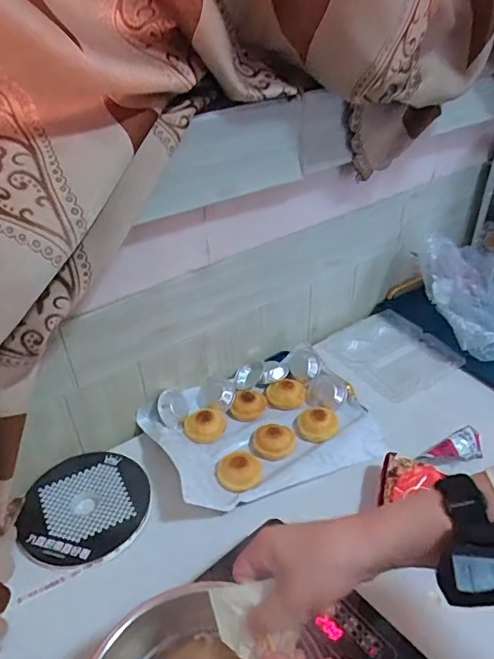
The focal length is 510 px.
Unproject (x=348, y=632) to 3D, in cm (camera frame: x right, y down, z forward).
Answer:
(10.6, 31.5, 52.8)

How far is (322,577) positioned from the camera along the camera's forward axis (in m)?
0.362

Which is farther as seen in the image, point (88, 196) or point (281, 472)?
point (281, 472)

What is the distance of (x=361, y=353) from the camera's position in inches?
37.78

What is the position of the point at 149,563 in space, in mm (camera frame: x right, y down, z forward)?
(-125, 300, 651)

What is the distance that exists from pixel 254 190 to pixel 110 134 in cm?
23.7

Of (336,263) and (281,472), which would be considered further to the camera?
(336,263)

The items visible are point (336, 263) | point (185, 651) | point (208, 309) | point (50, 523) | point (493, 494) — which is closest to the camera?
point (493, 494)

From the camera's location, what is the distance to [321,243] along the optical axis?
2.980 ft

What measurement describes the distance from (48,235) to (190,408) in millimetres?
446

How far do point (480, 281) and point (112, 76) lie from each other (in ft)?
2.710

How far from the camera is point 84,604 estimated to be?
61.3cm

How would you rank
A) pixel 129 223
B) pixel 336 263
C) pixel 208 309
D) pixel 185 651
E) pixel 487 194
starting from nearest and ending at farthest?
pixel 185 651, pixel 129 223, pixel 208 309, pixel 336 263, pixel 487 194

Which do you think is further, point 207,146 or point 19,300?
point 207,146

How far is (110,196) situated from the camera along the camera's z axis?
547 millimetres

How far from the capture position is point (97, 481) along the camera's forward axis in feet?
2.439

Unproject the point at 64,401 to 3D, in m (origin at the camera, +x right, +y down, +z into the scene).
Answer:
(-0.262, 0.103, 0.728)

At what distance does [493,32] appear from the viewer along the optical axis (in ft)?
2.161

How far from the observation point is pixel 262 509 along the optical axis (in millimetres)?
708

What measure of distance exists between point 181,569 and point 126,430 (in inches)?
9.98

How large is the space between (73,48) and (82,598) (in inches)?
23.71

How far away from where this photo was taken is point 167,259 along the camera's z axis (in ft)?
2.341

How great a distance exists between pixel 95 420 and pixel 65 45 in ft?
1.708
